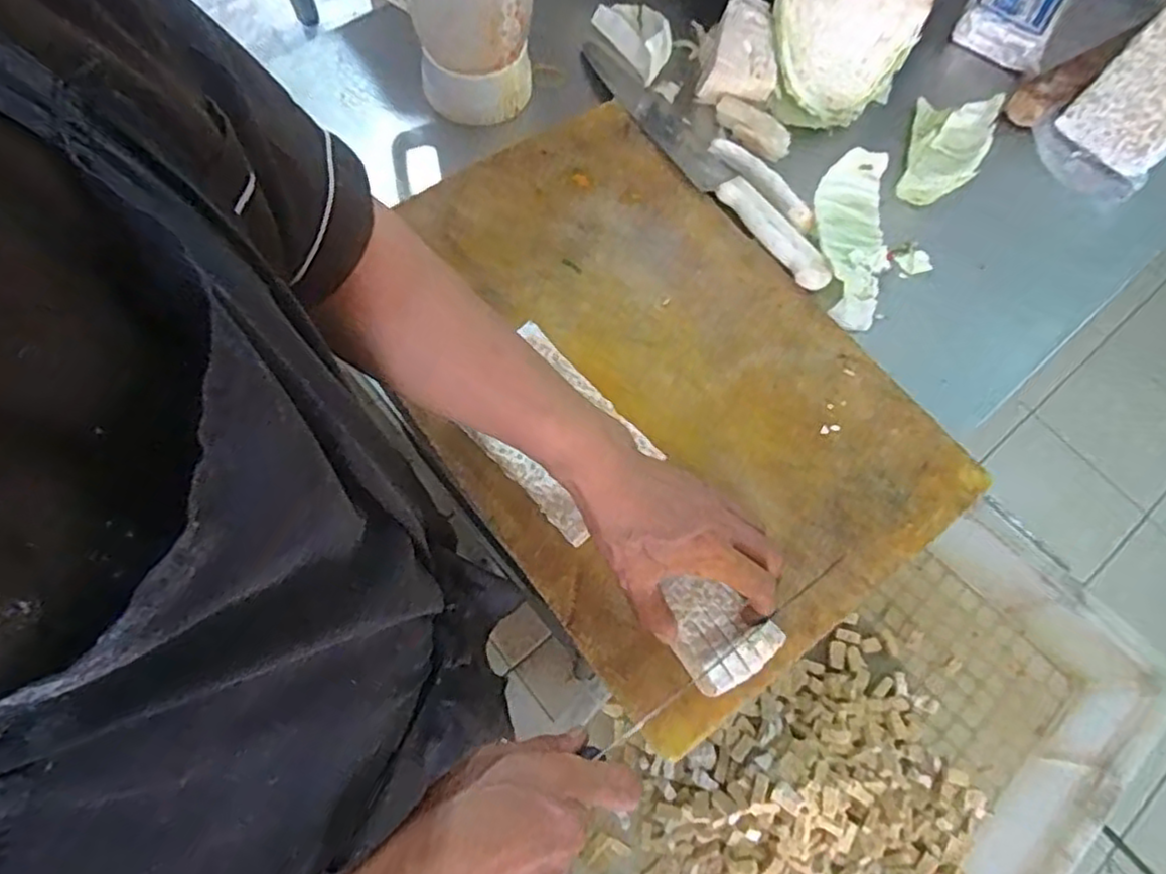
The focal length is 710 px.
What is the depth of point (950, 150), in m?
0.658
